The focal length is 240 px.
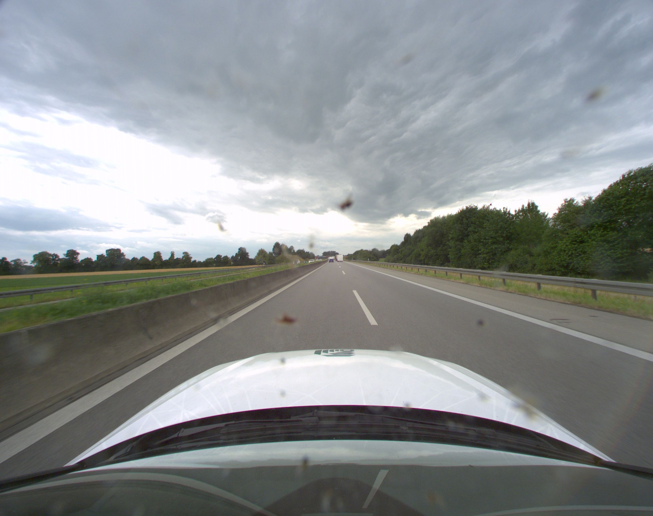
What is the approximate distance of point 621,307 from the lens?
21.0ft

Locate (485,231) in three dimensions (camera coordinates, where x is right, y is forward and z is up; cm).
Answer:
(3120, 4928, 497)

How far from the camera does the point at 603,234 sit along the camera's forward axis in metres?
28.0

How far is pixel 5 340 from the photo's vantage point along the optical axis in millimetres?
2495

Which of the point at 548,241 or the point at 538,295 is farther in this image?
the point at 548,241

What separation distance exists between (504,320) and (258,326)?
18.4 ft

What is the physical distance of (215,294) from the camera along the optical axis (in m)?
6.73

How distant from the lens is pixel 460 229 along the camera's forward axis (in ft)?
184

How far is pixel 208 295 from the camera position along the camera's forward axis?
21.0 feet

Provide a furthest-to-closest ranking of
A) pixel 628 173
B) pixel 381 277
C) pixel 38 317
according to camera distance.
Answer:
pixel 628 173 > pixel 381 277 > pixel 38 317

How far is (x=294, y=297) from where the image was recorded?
9.75 metres

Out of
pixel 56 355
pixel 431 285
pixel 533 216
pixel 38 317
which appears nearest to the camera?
pixel 56 355

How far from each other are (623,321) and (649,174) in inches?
1509

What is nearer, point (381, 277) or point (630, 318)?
point (630, 318)

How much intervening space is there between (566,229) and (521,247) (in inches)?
422

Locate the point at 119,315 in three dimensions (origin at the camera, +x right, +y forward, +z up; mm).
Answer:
(-3275, 3777, -905)

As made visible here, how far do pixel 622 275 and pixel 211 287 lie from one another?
41.2 m

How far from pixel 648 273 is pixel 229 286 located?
124 feet

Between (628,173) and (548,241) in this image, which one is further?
(548,241)

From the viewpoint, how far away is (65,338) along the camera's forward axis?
9.87 feet

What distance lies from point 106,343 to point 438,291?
10300 millimetres

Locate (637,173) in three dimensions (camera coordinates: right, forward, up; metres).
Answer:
(35.33, 28.19, 9.42)

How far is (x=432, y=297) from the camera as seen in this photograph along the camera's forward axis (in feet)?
29.5
